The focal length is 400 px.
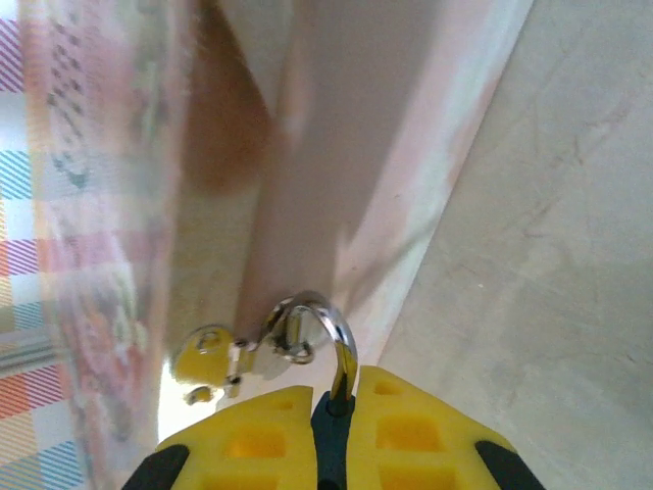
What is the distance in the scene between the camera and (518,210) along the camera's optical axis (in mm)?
104

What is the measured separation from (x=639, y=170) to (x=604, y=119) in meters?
0.013

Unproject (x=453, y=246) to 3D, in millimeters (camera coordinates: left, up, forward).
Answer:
(-40, 0, 120)

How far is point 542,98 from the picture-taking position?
3.81 inches

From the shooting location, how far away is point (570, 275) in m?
0.097

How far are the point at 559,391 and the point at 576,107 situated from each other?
0.070 metres

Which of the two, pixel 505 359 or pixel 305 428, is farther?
pixel 505 359

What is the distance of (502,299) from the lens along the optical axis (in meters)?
0.111

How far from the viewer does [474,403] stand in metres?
0.121

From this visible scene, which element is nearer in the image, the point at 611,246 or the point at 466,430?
the point at 466,430

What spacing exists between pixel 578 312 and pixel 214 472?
0.292 ft

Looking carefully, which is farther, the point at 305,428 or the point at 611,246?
the point at 611,246

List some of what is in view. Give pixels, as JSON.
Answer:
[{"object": "pink box", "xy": [305, 153]}]

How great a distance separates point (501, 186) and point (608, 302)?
0.038 metres

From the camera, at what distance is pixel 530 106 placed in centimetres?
9.9

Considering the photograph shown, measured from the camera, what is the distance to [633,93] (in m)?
0.084

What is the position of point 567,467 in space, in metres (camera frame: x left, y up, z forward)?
(-0.064, -0.057, 0.103)

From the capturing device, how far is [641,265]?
8.6cm
